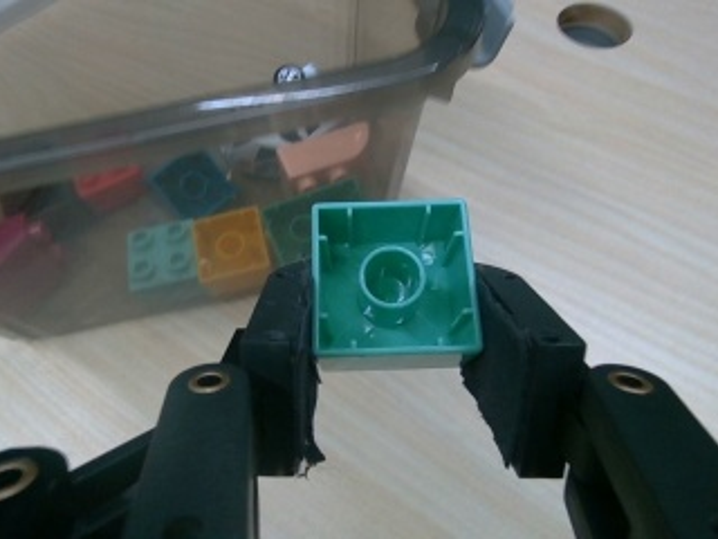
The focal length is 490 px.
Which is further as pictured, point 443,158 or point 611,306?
point 443,158

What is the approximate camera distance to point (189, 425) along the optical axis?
6.1cm

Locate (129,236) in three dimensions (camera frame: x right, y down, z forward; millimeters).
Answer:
(-79, -11, 166)

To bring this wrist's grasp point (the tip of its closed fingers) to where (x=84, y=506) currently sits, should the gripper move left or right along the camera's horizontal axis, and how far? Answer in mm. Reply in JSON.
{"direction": "left", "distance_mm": 41}

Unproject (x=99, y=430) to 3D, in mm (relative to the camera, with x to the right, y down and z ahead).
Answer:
(-112, 70, 208)

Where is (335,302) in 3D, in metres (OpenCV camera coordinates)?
(-0.005, 0.007, 0.102)

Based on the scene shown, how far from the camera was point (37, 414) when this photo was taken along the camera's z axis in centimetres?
21.1

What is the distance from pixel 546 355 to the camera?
7.2 centimetres

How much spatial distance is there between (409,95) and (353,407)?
0.446ft

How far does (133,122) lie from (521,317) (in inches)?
3.92

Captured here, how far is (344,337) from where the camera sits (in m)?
0.096

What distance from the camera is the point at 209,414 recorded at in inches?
2.47

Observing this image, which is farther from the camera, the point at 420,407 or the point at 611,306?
the point at 611,306

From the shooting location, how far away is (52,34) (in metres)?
0.313

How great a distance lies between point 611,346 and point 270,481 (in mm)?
162

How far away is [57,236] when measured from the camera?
0.509 feet

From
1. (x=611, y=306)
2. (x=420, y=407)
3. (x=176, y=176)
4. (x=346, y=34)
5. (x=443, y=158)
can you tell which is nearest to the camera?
(x=176, y=176)

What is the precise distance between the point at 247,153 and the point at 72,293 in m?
0.104

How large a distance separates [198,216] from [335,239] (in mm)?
76

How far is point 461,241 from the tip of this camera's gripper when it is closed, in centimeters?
2.4

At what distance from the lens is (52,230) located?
15.1 centimetres

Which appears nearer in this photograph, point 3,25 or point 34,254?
point 34,254

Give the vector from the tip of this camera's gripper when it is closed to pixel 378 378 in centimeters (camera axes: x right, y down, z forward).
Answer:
(0.2, 4.2, 10.6)

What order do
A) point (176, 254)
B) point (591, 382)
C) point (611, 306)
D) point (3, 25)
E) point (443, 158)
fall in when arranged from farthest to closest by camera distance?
point (3, 25) > point (443, 158) > point (611, 306) > point (176, 254) > point (591, 382)

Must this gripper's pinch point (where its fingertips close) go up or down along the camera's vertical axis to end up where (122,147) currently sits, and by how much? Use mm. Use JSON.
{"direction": "up", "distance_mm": 36}

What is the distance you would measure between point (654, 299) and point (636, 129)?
0.113 metres

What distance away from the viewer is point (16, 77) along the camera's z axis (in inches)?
11.59
